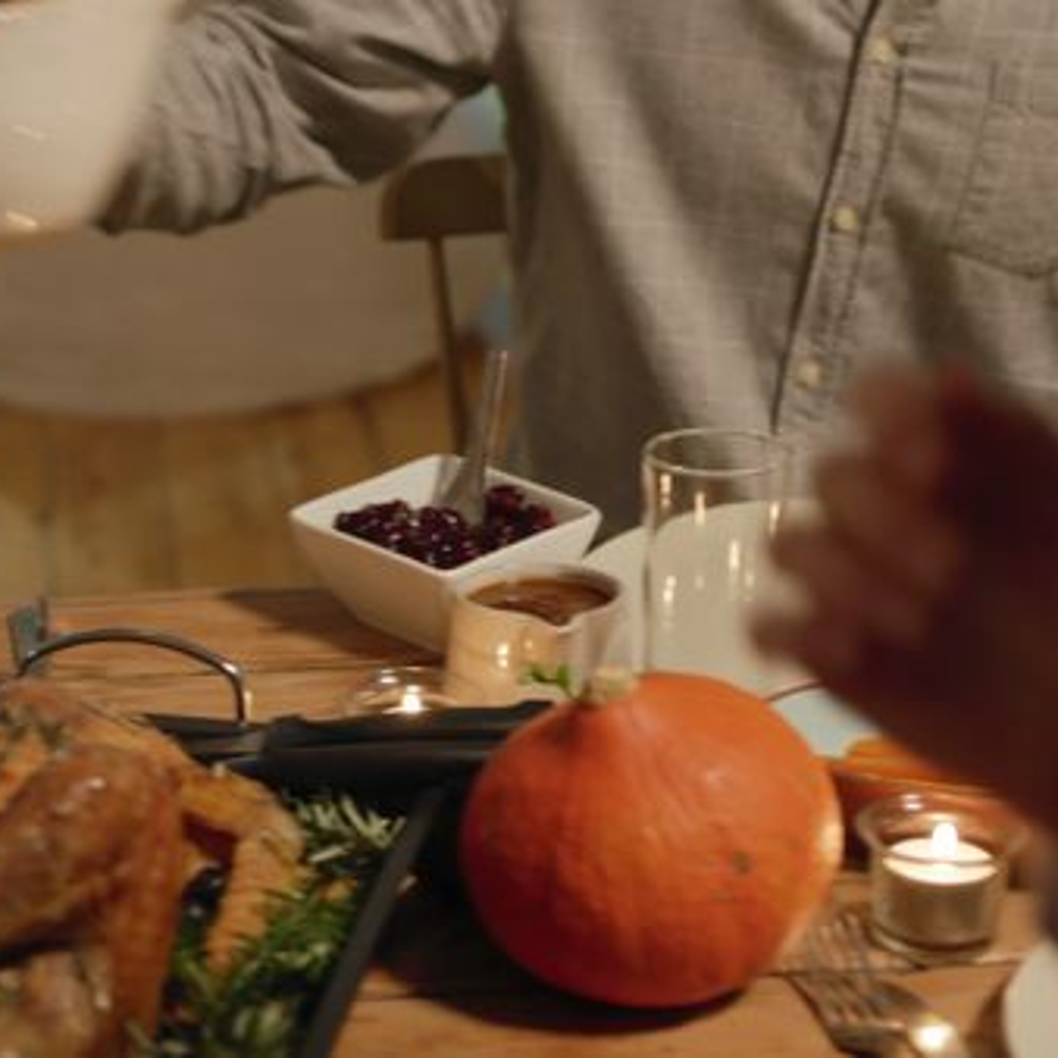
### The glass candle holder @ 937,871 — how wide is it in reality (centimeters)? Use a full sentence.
From the image, the width of the glass candle holder @ 937,871 is estimated at 6.4 centimeters.

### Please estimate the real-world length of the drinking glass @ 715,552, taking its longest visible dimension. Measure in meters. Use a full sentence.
The real-world length of the drinking glass @ 715,552 comes to approximately 0.124 meters.

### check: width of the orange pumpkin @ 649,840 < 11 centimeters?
No.

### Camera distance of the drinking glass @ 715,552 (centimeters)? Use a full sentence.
The estimated depth of the drinking glass @ 715,552 from the camera is 182.6 centimeters.

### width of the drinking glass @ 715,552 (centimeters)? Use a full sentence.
A grasp on the drinking glass @ 715,552 requires a jaw opening of about 6.2 centimeters.

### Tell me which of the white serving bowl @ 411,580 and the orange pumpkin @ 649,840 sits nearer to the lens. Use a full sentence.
In this photo, of the white serving bowl @ 411,580 and the orange pumpkin @ 649,840, the one closer to the camera is the orange pumpkin.

